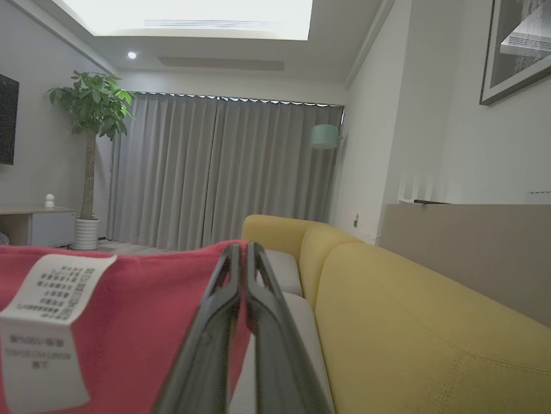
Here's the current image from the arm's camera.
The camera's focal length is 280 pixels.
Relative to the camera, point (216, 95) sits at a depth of 3531 mm.
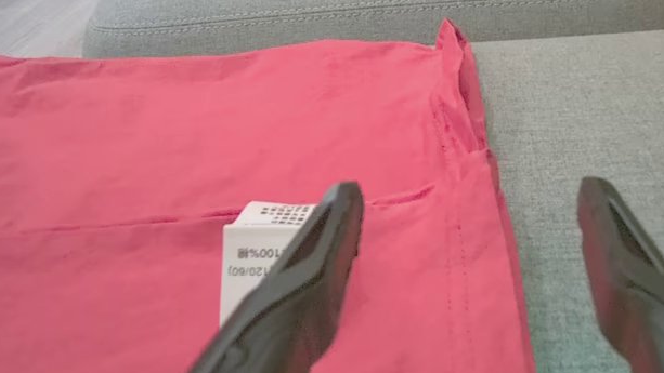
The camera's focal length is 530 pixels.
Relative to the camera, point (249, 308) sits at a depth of 81 mm.
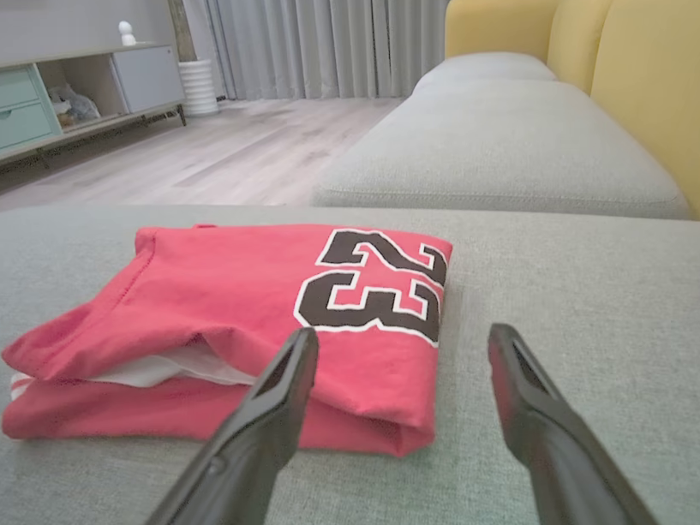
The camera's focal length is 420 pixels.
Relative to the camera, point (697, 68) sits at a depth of 599 mm.
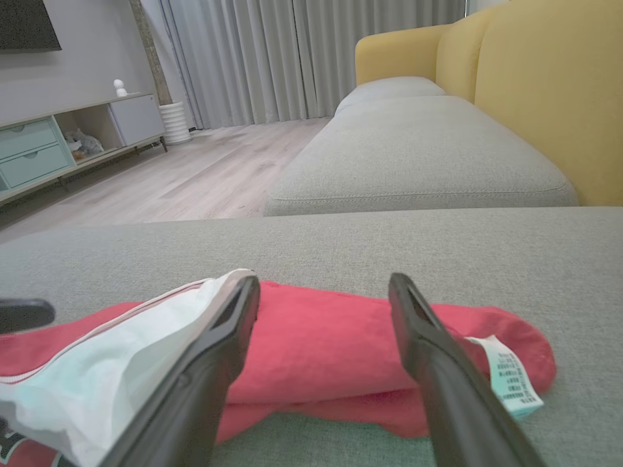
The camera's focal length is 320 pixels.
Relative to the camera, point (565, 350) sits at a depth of 169 mm.
